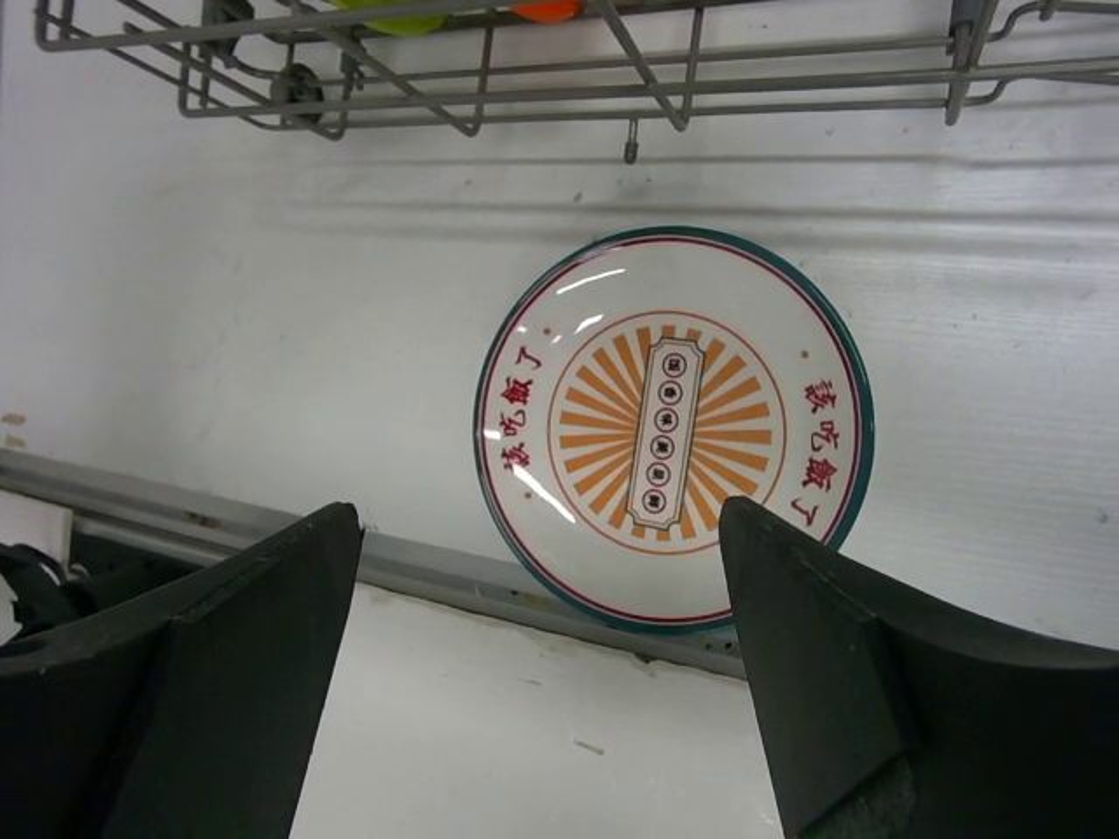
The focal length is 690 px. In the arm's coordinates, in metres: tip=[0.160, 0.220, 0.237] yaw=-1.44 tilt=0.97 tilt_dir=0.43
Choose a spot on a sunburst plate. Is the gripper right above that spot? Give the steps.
Sunburst plate: at (674, 429)
Where the gripper would land: (720, 477)
Gap right in the picture ≈ -0.022 m
Gap up in the picture ≈ 0.024 m
Picture right, in the arm's axes = (cos(yaw), sin(yaw)) = (cos(-1.44), sin(-1.44)) = (0.130, -0.991)
Picture up, in the arm's axes = (-sin(yaw), cos(yaw)) = (0.991, 0.130)
Move = gap right × picture right + gap up × picture up = -0.022 × (0.130, -0.991) + 0.024 × (0.991, 0.130) = (0.021, 0.025) m
Target = tip + move = (0.160, 0.220) + (0.021, 0.025) = (0.181, 0.245) m
Length of the move = √(0.021² + 0.025²) = 0.033 m
Lined up (within 0.02 m)? 0.033 ≥ 0.02, so no
